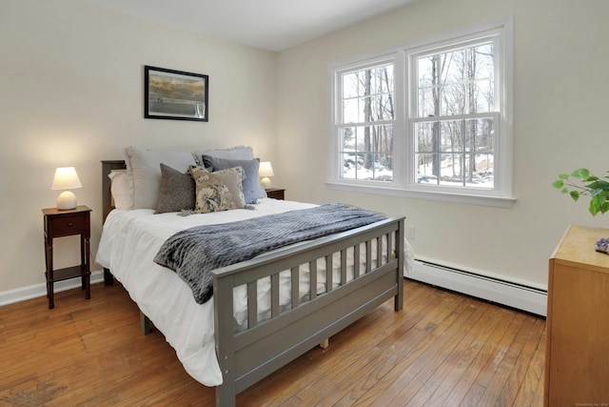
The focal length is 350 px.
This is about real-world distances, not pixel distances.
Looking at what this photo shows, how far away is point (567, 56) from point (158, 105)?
333 cm

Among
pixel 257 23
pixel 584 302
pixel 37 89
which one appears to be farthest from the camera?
pixel 257 23

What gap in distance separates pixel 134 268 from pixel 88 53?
6.60ft

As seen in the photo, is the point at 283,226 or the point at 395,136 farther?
the point at 395,136

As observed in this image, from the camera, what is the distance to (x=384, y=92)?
3.37 metres

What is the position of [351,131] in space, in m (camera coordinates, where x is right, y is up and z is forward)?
(0.50, 0.77, 3.70)

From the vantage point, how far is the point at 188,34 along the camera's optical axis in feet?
11.6

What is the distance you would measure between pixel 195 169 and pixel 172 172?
0.18 meters

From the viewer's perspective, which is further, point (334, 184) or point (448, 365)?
point (334, 184)

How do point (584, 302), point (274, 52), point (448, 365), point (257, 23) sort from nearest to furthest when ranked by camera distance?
1. point (584, 302)
2. point (448, 365)
3. point (257, 23)
4. point (274, 52)

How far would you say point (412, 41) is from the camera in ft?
9.91

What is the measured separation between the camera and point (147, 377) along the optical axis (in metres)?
1.82

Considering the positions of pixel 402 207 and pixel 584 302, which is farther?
pixel 402 207

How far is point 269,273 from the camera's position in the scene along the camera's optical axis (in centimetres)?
163

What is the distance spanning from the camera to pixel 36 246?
9.43ft

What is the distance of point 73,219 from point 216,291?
1.94 meters

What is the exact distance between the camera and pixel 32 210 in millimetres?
2826

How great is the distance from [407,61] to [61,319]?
11.2ft

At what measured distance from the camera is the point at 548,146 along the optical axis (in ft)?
7.82

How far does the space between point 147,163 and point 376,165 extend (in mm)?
2104

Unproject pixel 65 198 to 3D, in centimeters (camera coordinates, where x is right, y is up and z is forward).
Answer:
(-187, 4, 274)

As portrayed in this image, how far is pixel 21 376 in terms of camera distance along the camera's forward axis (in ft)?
5.98

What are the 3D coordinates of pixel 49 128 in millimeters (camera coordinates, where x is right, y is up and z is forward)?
(-2068, 608, 2828)
